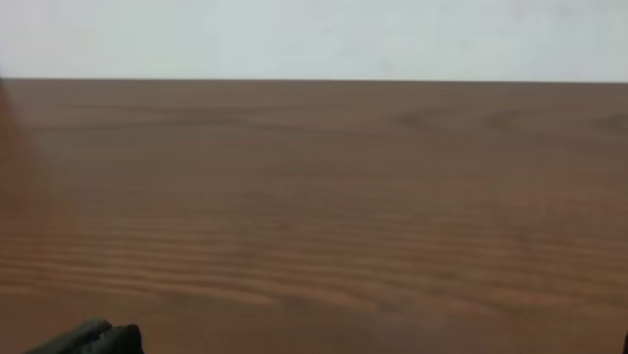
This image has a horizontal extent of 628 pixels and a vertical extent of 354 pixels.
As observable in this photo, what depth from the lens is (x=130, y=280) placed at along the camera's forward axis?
370 mm

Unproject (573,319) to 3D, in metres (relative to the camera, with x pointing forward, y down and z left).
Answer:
(0.293, 0.084, -0.152)

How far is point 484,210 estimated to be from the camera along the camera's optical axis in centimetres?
38.9

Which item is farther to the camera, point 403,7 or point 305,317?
point 403,7

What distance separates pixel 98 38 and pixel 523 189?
1.736 ft

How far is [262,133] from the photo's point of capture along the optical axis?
1.743 feet

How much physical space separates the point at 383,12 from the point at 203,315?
383 millimetres

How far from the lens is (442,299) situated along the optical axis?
320 millimetres

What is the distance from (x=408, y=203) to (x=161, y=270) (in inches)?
7.22

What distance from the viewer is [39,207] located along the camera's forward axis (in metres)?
0.460

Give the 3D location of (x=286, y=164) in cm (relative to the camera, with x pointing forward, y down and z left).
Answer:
(47.8, -1.1, 2.3)

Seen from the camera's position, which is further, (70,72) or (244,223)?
(70,72)

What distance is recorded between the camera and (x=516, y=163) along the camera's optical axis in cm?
43.9

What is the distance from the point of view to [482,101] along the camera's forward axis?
0.546 metres

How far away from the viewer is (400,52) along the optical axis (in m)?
0.592

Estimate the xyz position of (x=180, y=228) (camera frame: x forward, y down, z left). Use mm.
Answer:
(414, 38, 98)

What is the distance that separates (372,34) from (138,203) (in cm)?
30.8

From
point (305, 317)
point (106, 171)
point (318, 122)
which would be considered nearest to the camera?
point (305, 317)

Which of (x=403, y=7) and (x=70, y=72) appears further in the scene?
(x=70, y=72)

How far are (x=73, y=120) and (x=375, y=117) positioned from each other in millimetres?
322

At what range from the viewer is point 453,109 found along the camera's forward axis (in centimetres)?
53.7

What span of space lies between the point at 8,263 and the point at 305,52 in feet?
1.186

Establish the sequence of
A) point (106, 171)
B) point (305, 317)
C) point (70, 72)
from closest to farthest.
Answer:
point (305, 317) → point (106, 171) → point (70, 72)
